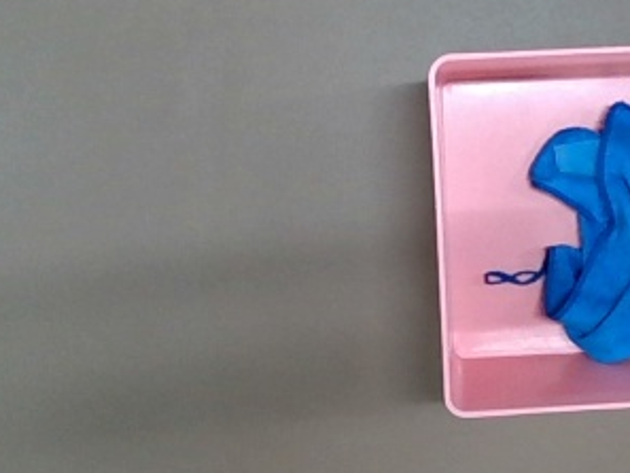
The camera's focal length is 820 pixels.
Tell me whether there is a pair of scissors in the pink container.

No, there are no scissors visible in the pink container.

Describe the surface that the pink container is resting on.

It is resting on a plain, smooth grey surface.

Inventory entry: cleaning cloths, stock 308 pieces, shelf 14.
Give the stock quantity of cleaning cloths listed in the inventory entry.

The entry lists a stock of 308 pieces.

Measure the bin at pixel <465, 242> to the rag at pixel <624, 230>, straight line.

4.7 inches

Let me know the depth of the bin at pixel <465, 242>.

24.6 inches

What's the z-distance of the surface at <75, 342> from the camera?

26.6 inches

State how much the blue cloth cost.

I can't tell what the blue cloth cost from the photo.

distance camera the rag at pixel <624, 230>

22.9 inches

